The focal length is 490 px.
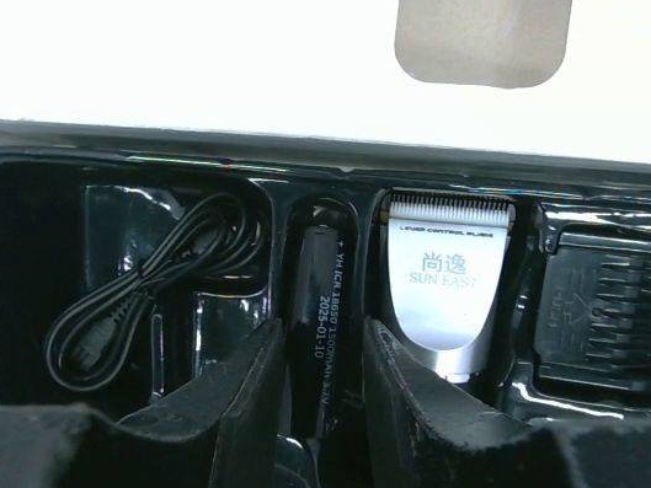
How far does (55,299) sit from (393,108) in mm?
153

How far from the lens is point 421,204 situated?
6.34 inches

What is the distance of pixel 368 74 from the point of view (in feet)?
0.444

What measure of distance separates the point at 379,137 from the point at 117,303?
13.0 cm

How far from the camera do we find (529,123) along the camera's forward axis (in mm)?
131

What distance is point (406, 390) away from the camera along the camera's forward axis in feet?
0.286

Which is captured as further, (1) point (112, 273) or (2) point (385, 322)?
(1) point (112, 273)

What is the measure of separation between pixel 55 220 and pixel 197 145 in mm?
79

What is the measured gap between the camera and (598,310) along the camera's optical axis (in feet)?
0.476

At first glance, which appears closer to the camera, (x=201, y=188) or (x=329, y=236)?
(x=329, y=236)

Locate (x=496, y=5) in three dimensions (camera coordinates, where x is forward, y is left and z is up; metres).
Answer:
(0.130, -0.045, 0.063)

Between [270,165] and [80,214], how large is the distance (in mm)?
100

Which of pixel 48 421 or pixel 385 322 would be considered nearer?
pixel 48 421

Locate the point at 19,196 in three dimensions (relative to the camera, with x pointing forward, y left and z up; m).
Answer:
(0.172, 0.109, 0.017)

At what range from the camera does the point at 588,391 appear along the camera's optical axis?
0.479 ft

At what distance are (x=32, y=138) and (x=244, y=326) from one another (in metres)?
0.098

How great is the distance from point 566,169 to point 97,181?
0.552 feet

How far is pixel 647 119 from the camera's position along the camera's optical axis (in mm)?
126

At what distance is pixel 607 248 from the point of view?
0.142 metres

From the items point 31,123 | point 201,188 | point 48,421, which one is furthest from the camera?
point 201,188

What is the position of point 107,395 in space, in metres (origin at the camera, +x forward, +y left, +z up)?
(0.190, 0.087, -0.061)

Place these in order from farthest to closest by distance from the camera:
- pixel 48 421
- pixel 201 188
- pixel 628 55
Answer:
1. pixel 201 188
2. pixel 628 55
3. pixel 48 421

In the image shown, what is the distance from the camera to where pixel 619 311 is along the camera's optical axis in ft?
0.472
